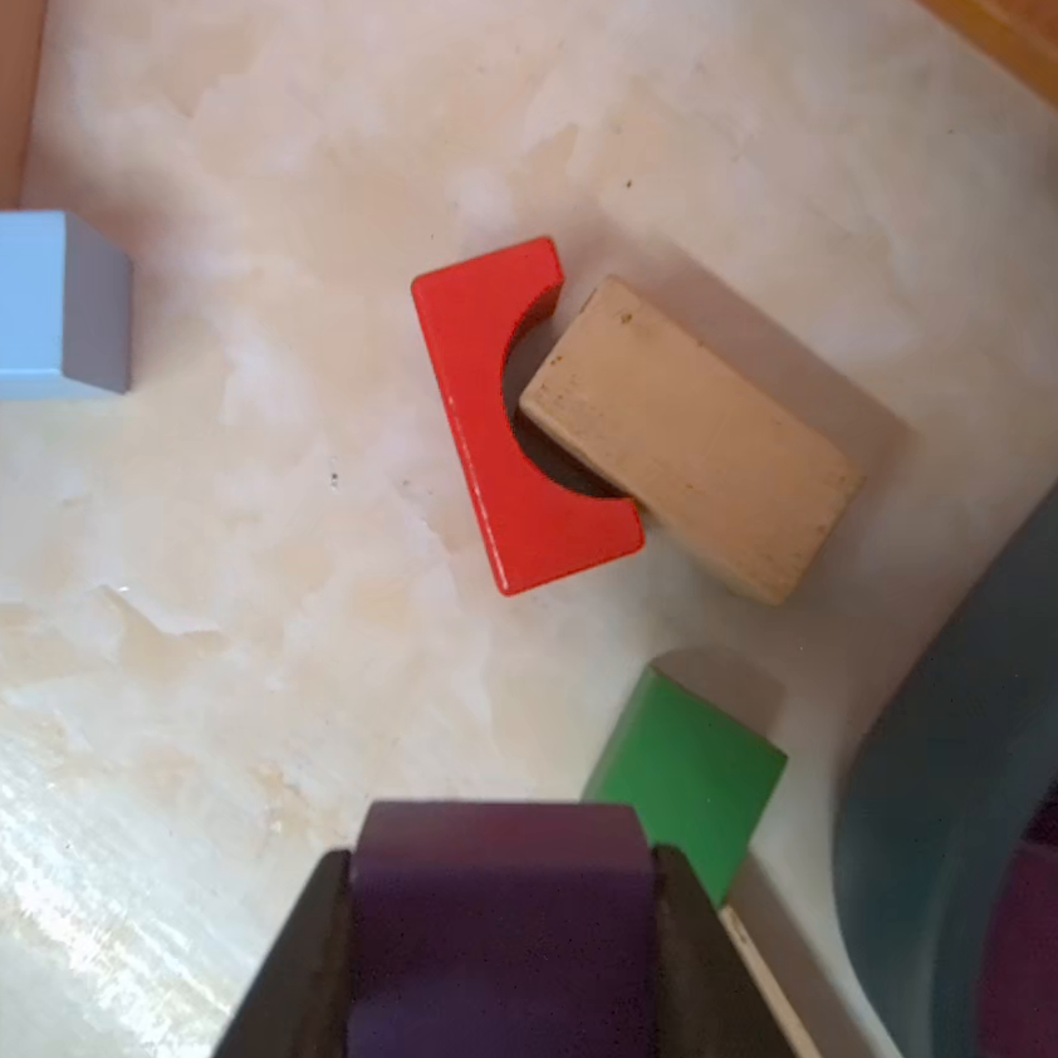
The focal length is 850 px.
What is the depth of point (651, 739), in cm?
16.2
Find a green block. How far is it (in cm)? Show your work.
Pixel: (690, 768)
Endpoints: (612, 740), (754, 830)
Apparent span = √((754 - 612)² + (830 - 740)²) = 168 px
Physical span ≈ 3.1 cm
Distance = focal length × physical span / apparent span = 850 × 3.1 / 168 = 15.7 cm
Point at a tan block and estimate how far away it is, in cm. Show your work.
Pixel: (749, 485)
Endpoints: (558, 342), (820, 545)
Apparent span = √((820 - 558)² + (545 - 342)²) = 331 px
Physical span ≈ 5.8 cm
Distance = focal length × physical span / apparent span = 850 × 5.8 / 331 = 14.9 cm
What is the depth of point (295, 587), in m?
0.177
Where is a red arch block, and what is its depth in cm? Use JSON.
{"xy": [556, 532], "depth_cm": 15.2}
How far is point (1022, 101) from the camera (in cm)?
19.4
